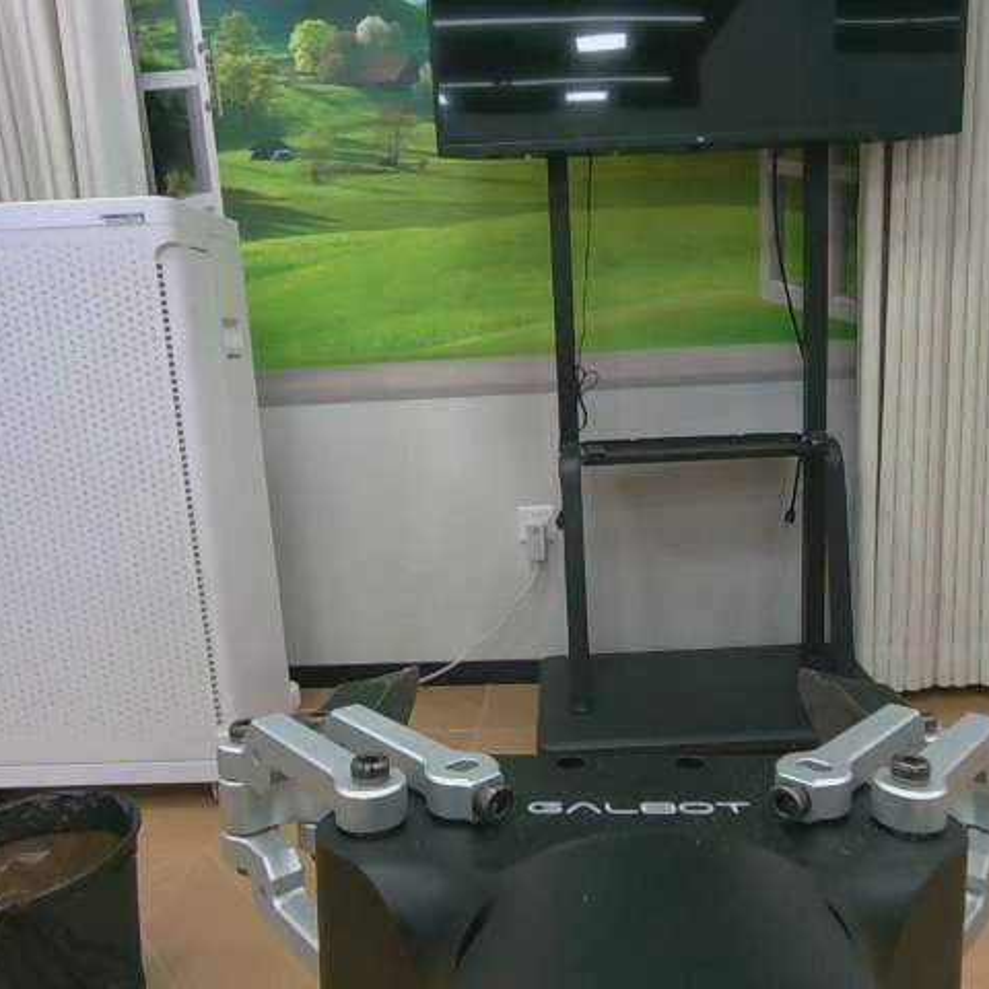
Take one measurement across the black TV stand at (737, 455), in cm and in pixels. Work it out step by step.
Physical size ≈ 55.5 cm
Endpoints: (559, 453), (841, 457)
Apparent size = √((841 − 559)² + (457 − 453)²) = 282 px
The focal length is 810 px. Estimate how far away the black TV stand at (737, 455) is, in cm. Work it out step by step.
Distance from the camera = focal length × physical size / apparent size = 810 × 55.5 / 282 = 159.4 cm
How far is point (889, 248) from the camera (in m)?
1.603
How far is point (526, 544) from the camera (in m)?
1.882
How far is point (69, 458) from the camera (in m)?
1.342
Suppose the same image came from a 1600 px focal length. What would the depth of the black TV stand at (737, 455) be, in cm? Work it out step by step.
Distance from the camera = focal length × physical size / apparent size = 1600 × 55.5 / 282 = 314.9 cm
